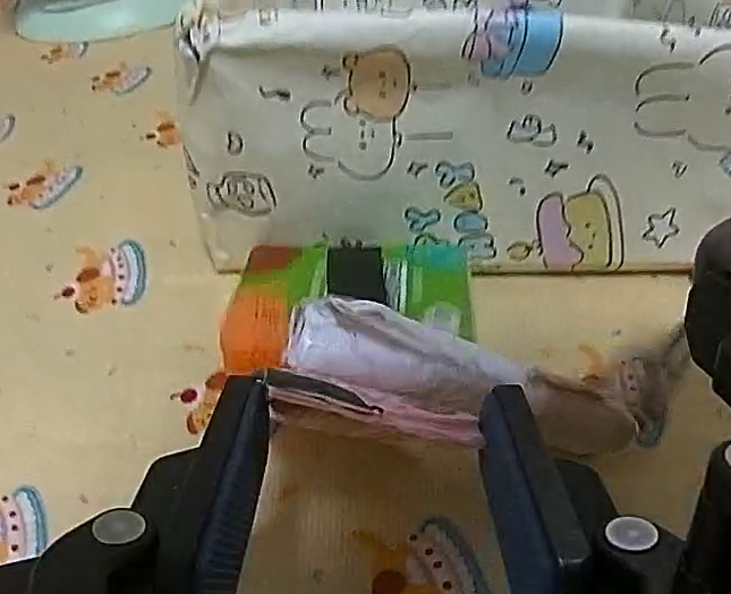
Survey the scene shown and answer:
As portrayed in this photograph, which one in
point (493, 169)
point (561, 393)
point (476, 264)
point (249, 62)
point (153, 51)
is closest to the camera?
point (561, 393)

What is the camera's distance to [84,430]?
201mm

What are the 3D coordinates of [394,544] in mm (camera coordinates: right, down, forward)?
(8, 65, 175)

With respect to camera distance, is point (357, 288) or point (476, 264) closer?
point (357, 288)

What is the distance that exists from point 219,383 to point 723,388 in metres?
0.152

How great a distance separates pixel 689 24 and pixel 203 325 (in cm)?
22.0

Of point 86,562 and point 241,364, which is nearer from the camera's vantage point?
point 86,562

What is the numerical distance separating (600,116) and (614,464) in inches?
4.14

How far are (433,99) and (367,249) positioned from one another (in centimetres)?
5.3

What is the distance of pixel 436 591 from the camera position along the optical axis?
0.539ft

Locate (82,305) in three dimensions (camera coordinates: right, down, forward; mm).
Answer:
(-104, 5, 242)

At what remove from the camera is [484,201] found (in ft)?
0.735

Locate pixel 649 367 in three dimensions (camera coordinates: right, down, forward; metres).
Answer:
(0.093, 0.025, 0.217)

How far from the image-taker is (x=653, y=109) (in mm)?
199

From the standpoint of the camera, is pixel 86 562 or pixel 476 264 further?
pixel 476 264

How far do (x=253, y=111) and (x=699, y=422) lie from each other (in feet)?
0.549

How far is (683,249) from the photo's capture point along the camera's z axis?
23.7cm

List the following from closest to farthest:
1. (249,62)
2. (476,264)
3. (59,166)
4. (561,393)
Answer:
(561,393)
(249,62)
(476,264)
(59,166)

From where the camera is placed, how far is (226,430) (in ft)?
0.326

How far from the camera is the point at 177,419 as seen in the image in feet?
0.672

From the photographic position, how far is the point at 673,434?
7.73 inches

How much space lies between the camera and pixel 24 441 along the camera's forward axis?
7.70 inches

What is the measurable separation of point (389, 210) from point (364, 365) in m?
0.083
